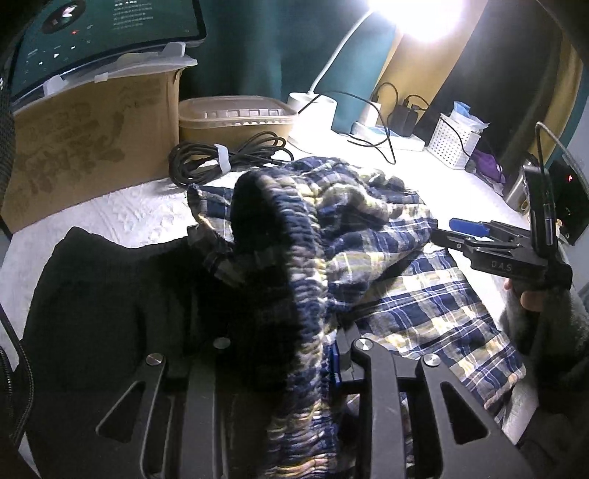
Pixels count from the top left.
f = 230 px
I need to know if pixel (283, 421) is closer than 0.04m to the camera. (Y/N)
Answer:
N.
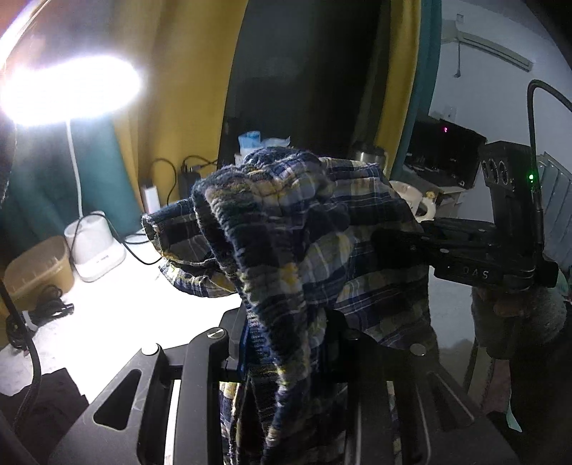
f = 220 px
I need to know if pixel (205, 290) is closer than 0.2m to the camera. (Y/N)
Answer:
Y.
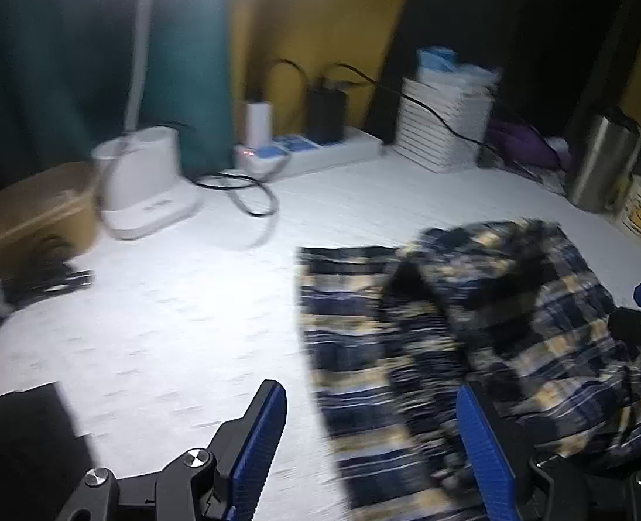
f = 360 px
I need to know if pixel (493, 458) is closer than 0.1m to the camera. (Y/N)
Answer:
Y.
